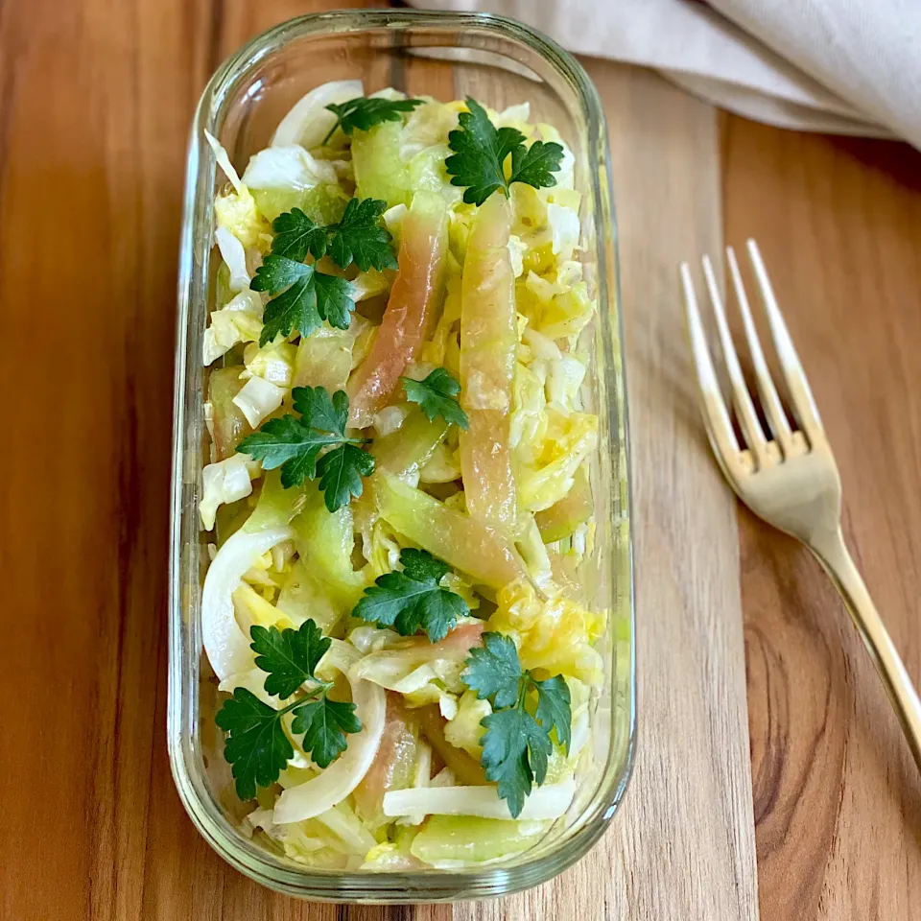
Operator: Along the viewing direction, how far away is the fork tine located at (735, 375)? Use cm.
Robot: 36.8 cm
Operator: what is distance between the fork tine located at (735, 375) and the flat-leaf parsley sprig located at (513, 718)
Use cm.
Robot: 12.2 cm
Operator: Based on this photo, what's the distance between the point at (346, 36) and the sliced onion located at (478, 802)? Use cm.
Robot: 19.0 cm
